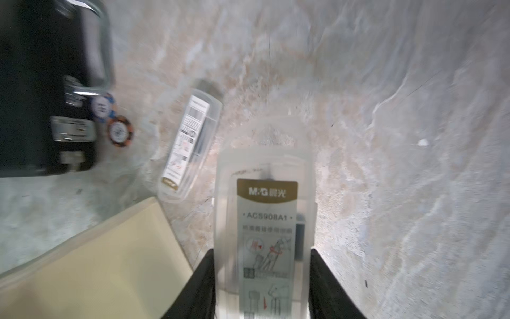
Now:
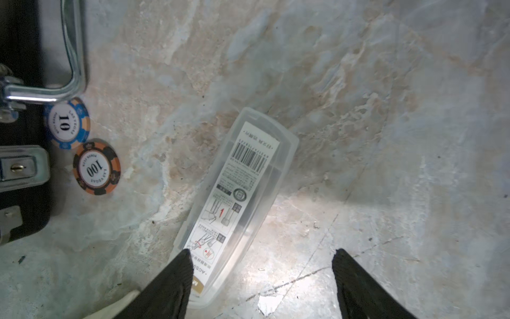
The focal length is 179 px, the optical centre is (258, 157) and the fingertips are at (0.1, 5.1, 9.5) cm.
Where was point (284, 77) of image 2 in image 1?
[215, 71]
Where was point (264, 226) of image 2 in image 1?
[211, 155]
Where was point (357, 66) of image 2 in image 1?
[251, 62]
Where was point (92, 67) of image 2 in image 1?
[116, 75]
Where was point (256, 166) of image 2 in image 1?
[199, 117]
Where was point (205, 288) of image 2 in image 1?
[179, 187]
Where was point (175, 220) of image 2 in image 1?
[164, 157]
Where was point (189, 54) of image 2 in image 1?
[166, 64]
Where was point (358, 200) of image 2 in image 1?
[259, 136]
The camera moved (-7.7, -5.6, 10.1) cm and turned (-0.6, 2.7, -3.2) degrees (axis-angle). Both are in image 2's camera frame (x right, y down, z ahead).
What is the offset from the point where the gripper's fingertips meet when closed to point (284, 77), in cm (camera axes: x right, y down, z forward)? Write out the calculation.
In image 1: (215, 71)
Lens distortion: small
Corrected for the turn = (215, 71) rotated by (0.6, -2.7, 3.2) degrees = (211, 65)
Shift in x = 211 - 284 = -73 px
Pixels from centre = 211 - 258 = -47 px
Depth = (focal length * move right - pixels from centre * move ahead) / shift = (179 * (-7.7) - (-47) * 10.1) / (-73) = (-1378.3 - (-474.7)) / (-73) = -903.6 / (-73) = 12.4 cm
Right of the camera ~ 1.8 cm
Down from the camera ~ -5.2 cm
Offset = (right, down, depth) - fingertips = (1.8, -5.2, 12.4) - (0.1, 5.1, 9.5) = (1.7, -10.3, 2.9) cm
Would the fingertips close on that exact spot? no
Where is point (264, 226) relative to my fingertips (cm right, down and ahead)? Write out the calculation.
In image 1: (211, 155)
Lens distortion: small
Corrected for the turn = (211, 155) rotated by (0.6, -2.7, 3.2) degrees = (202, 150)
Shift in y = 150 - 226 = -76 px
Pixels from centre = 150 - 157 = -7 px
Depth = (focal length * move down - pixels from centre * move ahead) / shift = (179 * (-5.6) - (-7) * 10.1) / (-76) = (-1002.4 - (-70.7)) / (-76) = -931.7 / (-76) = 12.3 cm
Right of the camera ~ 0.4 cm
Down from the camera ~ 4.3 cm
Offset = (right, down, depth) - fingertips = (0.4, 4.3, 12.3) - (0.1, 5.1, 9.5) = (0.3, -0.8, 2.8) cm
Would the fingertips close on that exact spot? no
